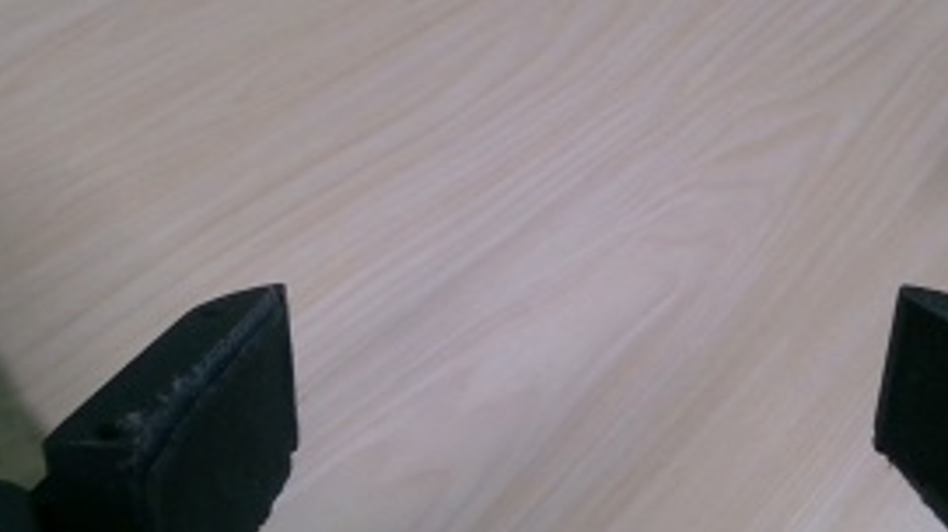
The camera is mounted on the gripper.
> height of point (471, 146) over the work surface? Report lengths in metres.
about 0.000 metres
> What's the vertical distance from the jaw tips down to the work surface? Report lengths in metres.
about 0.146 metres
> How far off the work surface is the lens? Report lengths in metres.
about 0.245 metres
